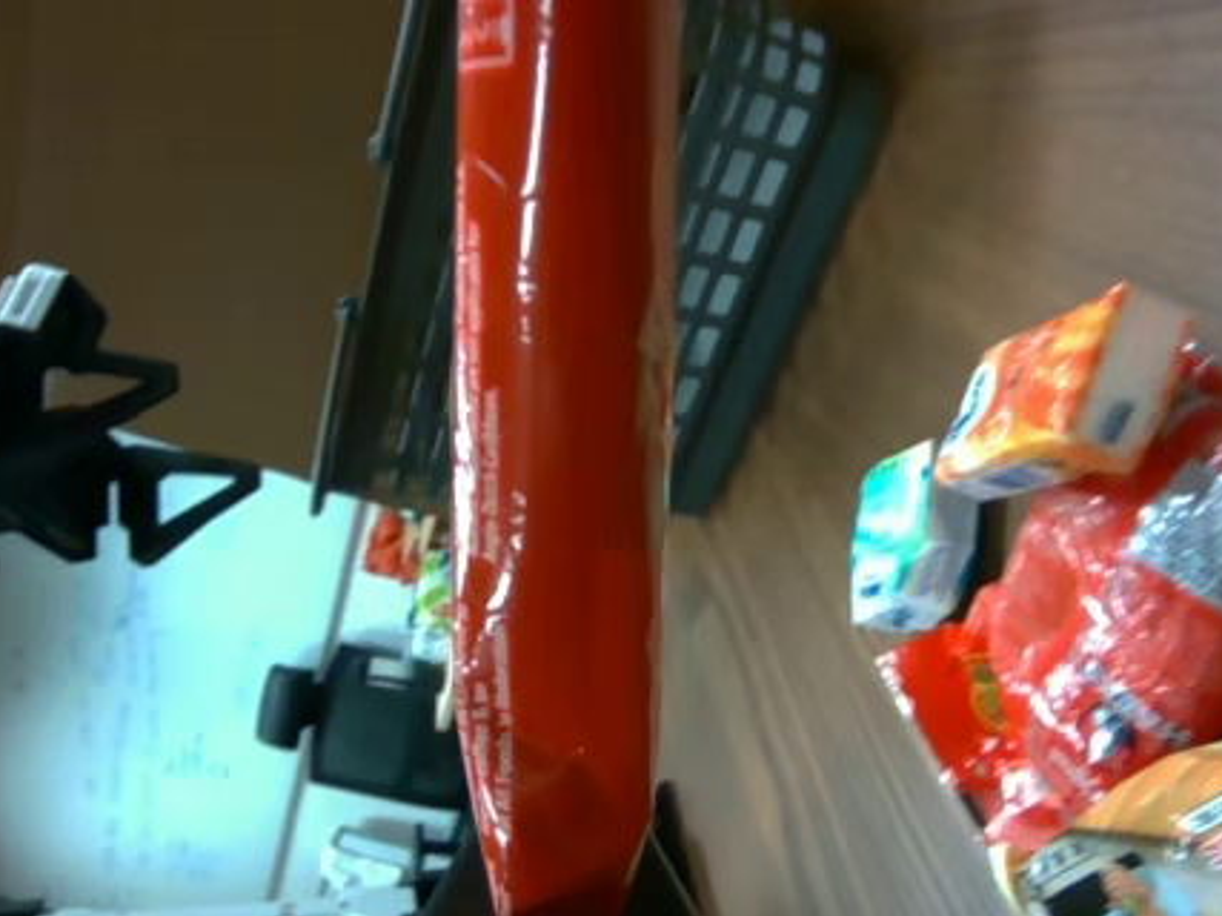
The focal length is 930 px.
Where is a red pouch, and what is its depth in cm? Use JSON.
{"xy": [562, 333], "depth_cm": 5.7}
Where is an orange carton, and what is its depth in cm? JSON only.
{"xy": [1071, 387], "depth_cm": 25.5}
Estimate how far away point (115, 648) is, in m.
2.829
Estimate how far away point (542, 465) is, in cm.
5.7
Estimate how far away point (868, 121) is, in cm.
54.4
